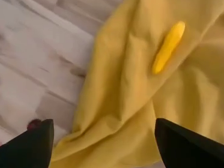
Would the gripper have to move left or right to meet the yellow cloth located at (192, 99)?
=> right
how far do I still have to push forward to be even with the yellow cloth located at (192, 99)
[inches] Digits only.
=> 5.5
